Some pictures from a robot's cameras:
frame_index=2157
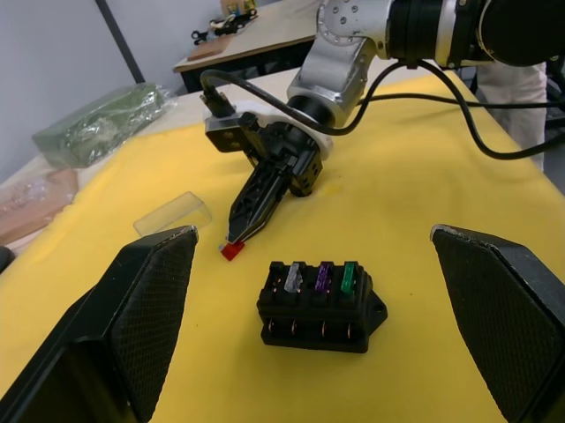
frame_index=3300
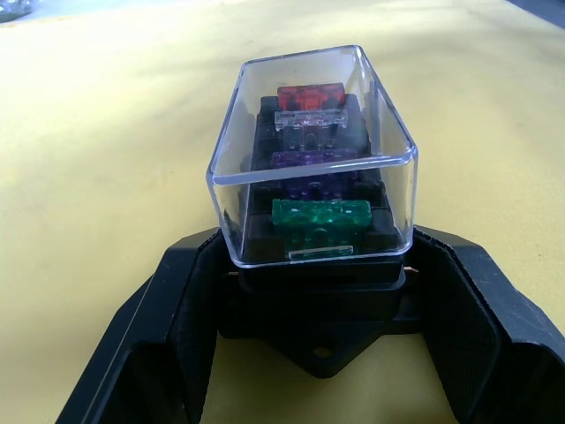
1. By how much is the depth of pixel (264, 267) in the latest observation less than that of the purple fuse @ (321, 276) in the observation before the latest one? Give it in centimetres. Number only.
12.6
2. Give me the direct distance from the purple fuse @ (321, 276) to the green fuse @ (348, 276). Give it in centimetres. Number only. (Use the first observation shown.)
1.6
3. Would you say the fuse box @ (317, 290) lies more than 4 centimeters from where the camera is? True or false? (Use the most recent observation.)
true
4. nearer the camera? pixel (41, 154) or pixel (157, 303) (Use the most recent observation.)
pixel (157, 303)
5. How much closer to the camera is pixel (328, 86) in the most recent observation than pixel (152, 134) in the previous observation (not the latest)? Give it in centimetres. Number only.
48.5
